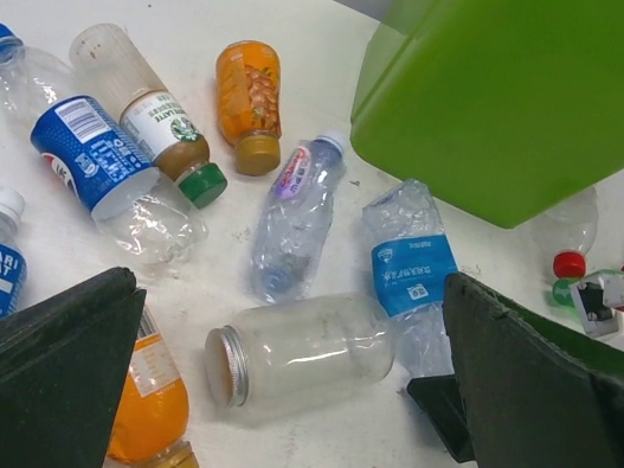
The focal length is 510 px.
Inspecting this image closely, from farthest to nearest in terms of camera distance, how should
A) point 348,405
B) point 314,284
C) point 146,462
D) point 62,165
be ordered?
1. point 314,284
2. point 348,405
3. point 62,165
4. point 146,462

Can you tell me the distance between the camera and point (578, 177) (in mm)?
497

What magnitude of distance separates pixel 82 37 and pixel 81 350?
0.38 m

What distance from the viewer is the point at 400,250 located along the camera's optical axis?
1.438 ft

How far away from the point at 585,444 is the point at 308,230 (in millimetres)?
386

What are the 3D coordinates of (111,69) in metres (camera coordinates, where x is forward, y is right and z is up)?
(0.408, -0.162, 0.133)

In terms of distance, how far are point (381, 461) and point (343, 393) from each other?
5.8 centimetres

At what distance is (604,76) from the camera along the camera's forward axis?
1.300ft

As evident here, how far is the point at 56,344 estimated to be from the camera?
99mm

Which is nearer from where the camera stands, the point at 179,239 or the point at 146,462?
the point at 146,462

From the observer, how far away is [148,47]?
0.49 meters

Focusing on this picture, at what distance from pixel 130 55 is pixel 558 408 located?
1.406 feet

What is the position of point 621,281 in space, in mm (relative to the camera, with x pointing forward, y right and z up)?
(327, 197, -30)

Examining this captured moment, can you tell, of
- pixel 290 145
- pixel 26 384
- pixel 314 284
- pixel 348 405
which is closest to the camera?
pixel 26 384

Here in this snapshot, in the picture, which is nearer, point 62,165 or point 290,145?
point 62,165

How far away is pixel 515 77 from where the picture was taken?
1.368 ft

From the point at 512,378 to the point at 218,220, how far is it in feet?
1.19

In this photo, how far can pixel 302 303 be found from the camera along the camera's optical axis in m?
0.39

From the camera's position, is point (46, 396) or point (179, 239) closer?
point (46, 396)

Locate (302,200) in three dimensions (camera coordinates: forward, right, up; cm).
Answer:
(45.5, -0.9, 3.0)

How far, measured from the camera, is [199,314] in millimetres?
397

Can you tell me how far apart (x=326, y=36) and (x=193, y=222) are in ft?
1.11

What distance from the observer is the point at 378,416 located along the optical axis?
42.0 cm
